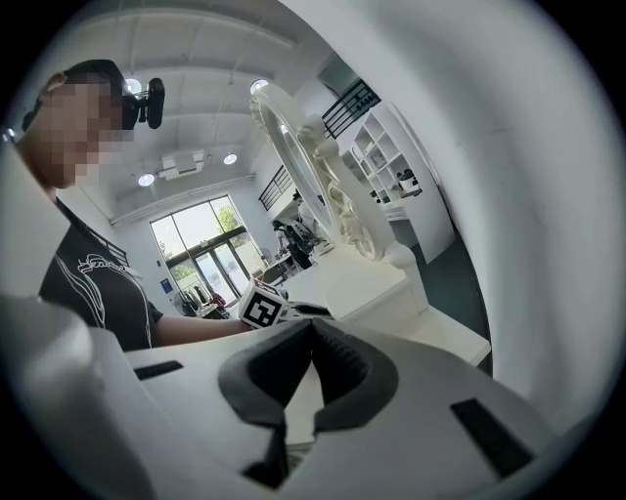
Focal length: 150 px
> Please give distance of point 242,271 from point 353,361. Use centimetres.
Estimated: 608.8 centimetres.
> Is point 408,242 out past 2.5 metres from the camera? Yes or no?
No
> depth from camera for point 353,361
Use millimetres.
Approximately 65 millimetres.
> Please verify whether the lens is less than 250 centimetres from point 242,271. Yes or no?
No
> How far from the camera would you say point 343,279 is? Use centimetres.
Estimated at 33.7 centimetres.
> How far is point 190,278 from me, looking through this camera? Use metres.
Its depth is about 4.219 metres.
